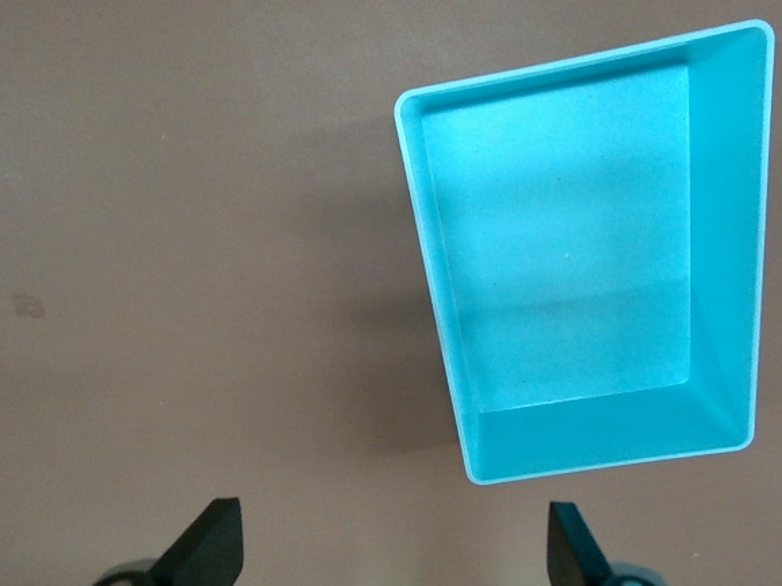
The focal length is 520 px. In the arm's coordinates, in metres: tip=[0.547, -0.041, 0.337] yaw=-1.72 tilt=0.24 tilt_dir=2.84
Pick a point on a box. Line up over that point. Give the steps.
Box: pixel (738, 241)
Spot straight below the gripper: (428, 292)
Gap right in the picture ≈ 0.232 m
Gap up in the picture ≈ 0.036 m
Picture right, in the arm's axes = (cos(yaw), sin(yaw)) = (cos(-1.72), sin(-1.72)) = (-0.149, -0.989)
Picture up, in the arm's axes = (-sin(yaw), cos(yaw)) = (0.989, -0.149)
Move = gap right × picture right + gap up × picture up = 0.232 × (-0.149, -0.989) + 0.036 × (0.989, -0.149) = (0.001, -0.235) m
Target = tip + move = (0.547, -0.041) + (0.001, -0.235) = (0.548, -0.276) m
Length of the move = √(0.001² + (-0.235)²) = 0.235 m
Lined up to begin with (within 0.02 m)? 0.235 ≥ 0.02, so no
